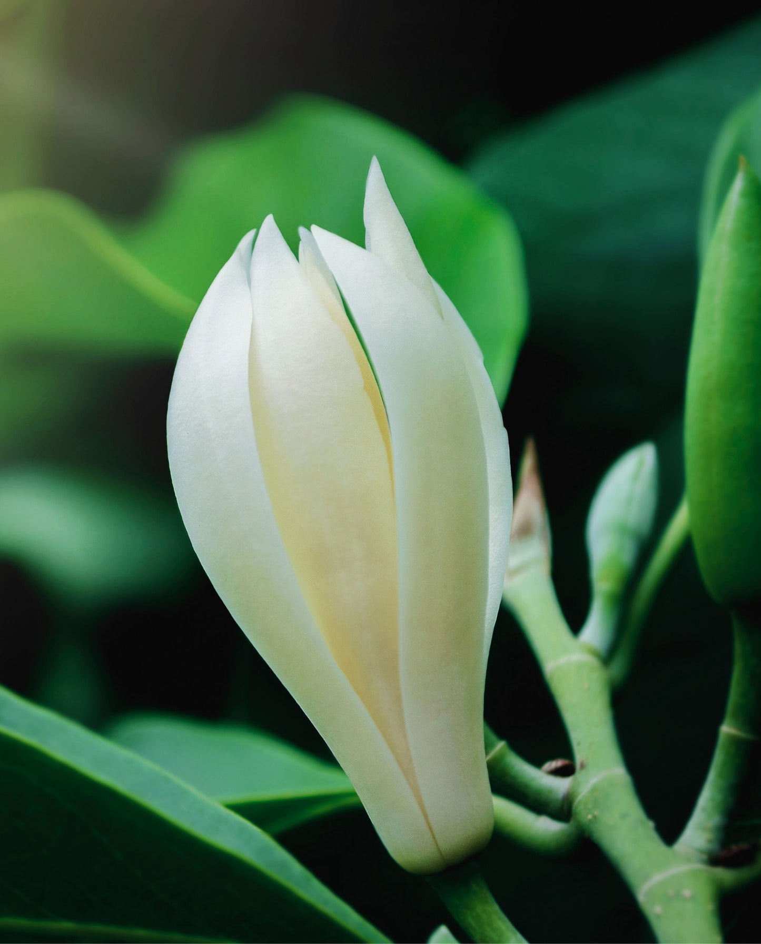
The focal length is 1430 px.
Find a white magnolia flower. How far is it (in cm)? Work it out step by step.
Location: (355, 507)
Endpoints: (270, 218), (434, 869)
Apparent size = √((434 - 270)² + (869 - 218)²) = 671 px
Physical size ≈ 4.2 cm
Depth = focal length × physical size / apparent size = 1430 × 4.2 / 671 = 9.0 cm
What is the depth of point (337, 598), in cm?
8.9
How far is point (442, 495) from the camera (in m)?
0.088
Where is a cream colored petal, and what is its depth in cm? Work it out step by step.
Location: (262, 555)
Endpoints: (186, 338), (408, 866)
Apparent size = √((408 - 186)² + (866 - 338)²) = 573 px
Physical size ≈ 3.6 cm
Depth = focal length × physical size / apparent size = 1430 × 3.6 / 573 = 9.0 cm
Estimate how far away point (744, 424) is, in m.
0.103
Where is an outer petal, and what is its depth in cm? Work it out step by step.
Location: (431, 539)
Endpoints: (374, 256), (473, 851)
Apparent size = √((473 - 374)² + (851 - 256)²) = 603 px
Physical size ≈ 3.7 cm
Depth = focal length × physical size / apparent size = 1430 × 3.7 / 603 = 8.8 cm
